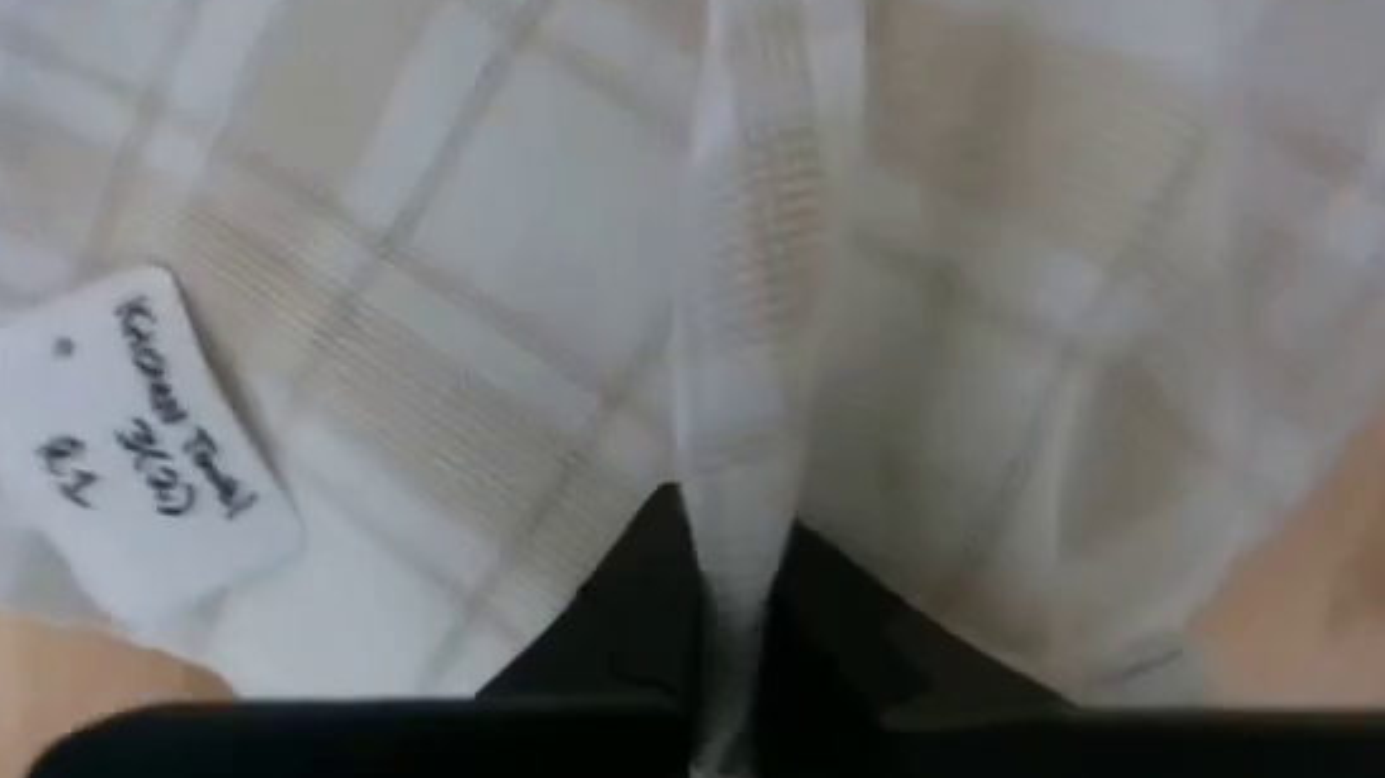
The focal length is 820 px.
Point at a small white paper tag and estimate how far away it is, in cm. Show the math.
Position in the image: (112, 440)
Opposite edges: (46, 307), (197, 596)
Apparent size = sqrt((197 - 46)^2 + (596 - 307)^2) = 326 px
Physical size ≈ 5.4 cm
Depth = focal length * physical size / apparent size = 820 * 5.4 / 326 = 13.6 cm
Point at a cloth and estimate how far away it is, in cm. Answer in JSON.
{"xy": [893, 226], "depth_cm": 11.8}
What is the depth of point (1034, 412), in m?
0.118
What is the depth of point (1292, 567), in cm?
13.5
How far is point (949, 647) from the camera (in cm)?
6.6
